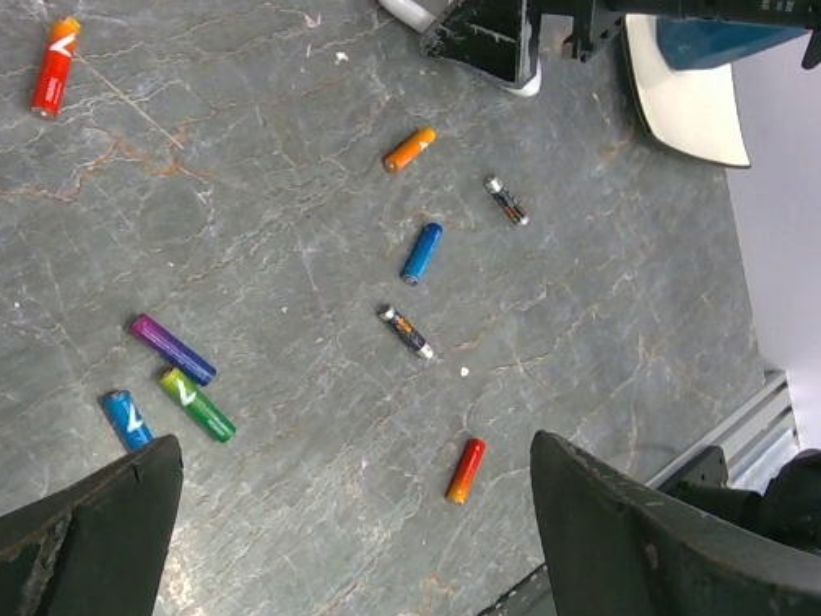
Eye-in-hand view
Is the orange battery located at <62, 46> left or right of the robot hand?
left
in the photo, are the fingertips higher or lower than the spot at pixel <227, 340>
lower
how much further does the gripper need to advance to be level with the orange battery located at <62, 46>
19.0 cm
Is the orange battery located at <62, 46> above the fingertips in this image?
yes
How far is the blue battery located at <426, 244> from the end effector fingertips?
25.7 cm
